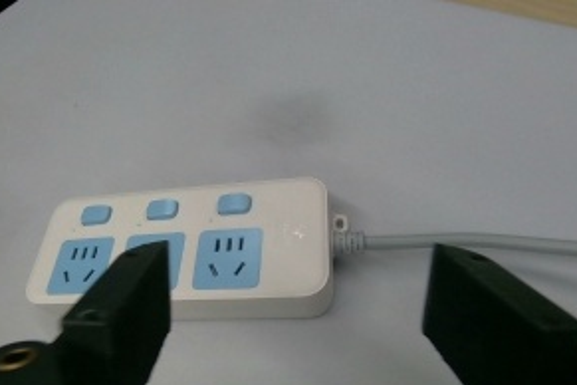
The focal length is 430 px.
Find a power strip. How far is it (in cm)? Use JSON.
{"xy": [244, 231], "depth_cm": 22.3}
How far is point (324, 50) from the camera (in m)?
0.33
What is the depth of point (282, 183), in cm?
23.5
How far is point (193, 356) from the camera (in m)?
0.23
